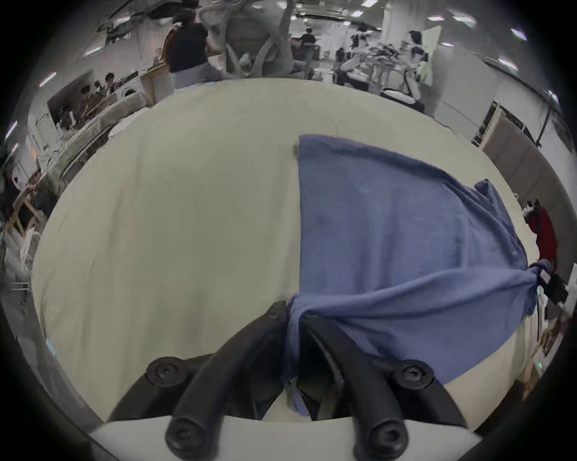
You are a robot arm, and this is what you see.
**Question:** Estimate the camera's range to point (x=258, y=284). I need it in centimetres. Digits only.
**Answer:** 13.4

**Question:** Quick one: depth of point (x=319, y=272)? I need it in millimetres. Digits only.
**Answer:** 140

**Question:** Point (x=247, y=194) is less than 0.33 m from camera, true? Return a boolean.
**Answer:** true

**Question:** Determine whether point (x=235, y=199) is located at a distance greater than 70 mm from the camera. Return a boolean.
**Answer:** true

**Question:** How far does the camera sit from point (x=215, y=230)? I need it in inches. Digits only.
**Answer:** 6.3

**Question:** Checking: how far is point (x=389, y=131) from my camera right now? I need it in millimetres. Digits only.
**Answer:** 322

